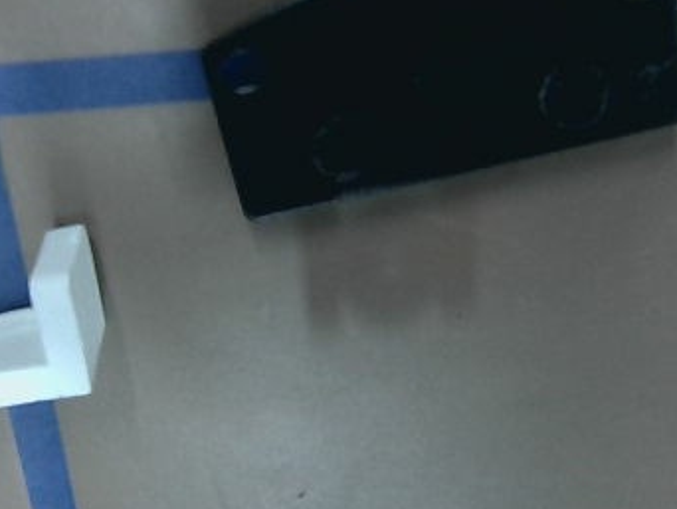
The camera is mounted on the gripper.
depth from camera for the spot at pixel (96, 321)
Report lengths in meters. Leave out the unit.

0.184

Estimate the distance between the camera and the spot at pixel (369, 40). Report lengths in meters. Leave out the unit.

0.168

How far off is the spot at pixel (64, 96) from whoever took this picture? Report lengths in meters. Leave out the unit.

0.178

